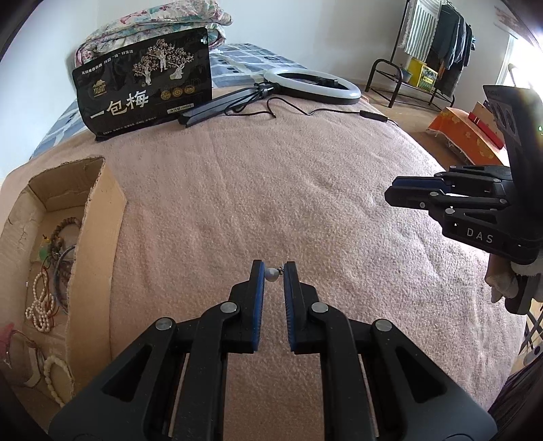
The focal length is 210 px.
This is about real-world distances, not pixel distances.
range point (310, 45) to point (281, 330)	73 inches.
point (144, 90) z-depth	9 inches.
foreground pick, point (373, 50) vs point (226, 314)	Point (226, 314).
point (423, 292) depth estimate	6 inches.
